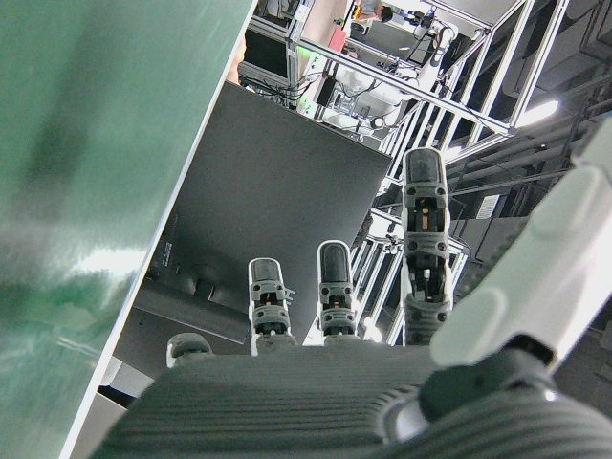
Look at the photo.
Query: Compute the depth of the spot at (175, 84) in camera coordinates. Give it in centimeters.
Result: 17.1 centimeters
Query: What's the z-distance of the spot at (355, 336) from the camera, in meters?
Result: 0.219 meters
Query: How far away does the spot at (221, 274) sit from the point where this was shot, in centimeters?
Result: 60.5 centimeters
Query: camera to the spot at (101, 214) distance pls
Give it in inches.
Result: 6.1 inches
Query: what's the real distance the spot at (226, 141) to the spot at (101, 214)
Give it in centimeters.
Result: 39.0 centimeters
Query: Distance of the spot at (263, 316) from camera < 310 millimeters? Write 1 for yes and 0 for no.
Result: 1
